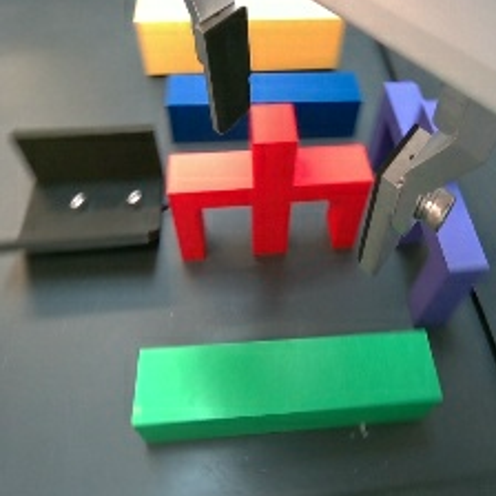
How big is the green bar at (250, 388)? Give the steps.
Actual size ≈ 19.6 cm
Edge pixels: (136, 396), (434, 376)
Size in pixels = √((434 - 136)² + (396 - 376)²) = 299 px
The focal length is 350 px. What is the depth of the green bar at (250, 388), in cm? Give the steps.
Distance = focal length × actual size / size in pixels = 350 × 19.6 / 299 = 22.9 cm
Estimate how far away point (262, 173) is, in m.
0.25
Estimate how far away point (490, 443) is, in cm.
25.1
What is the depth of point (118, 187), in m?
0.33
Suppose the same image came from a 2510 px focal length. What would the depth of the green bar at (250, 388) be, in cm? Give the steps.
Distance = focal length × actual size / size in pixels = 2510 × 19.6 / 299 = 164.5 cm
